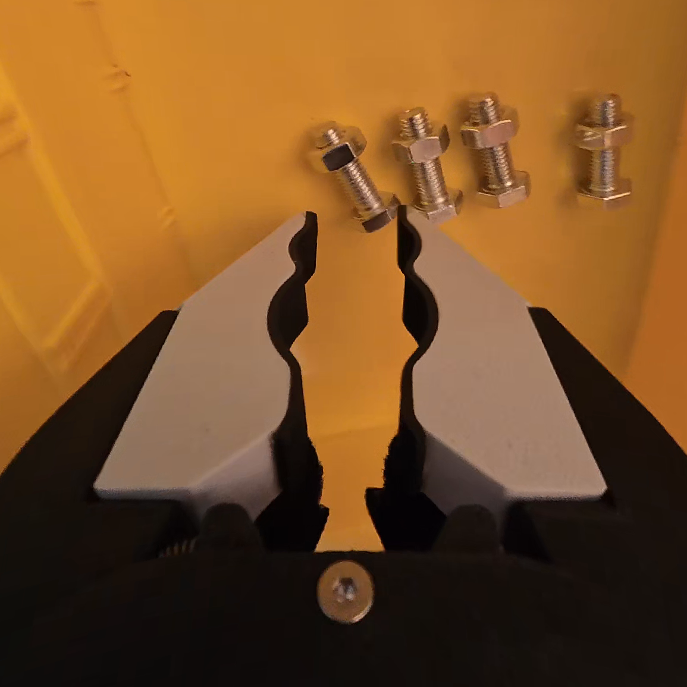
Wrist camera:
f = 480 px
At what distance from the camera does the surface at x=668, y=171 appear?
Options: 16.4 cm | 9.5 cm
16.4 cm
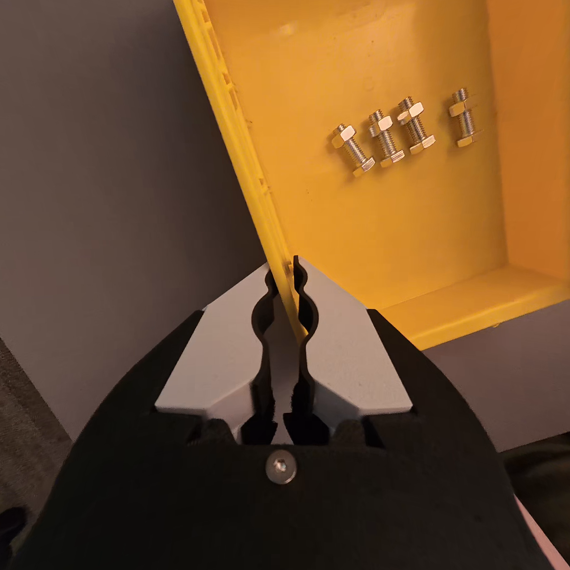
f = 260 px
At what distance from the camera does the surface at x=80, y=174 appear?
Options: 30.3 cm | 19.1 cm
19.1 cm
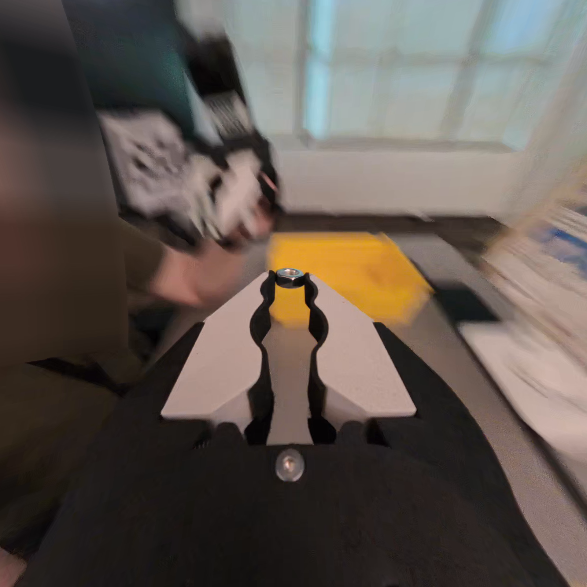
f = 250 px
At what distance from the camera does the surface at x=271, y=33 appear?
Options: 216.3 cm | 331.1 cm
216.3 cm
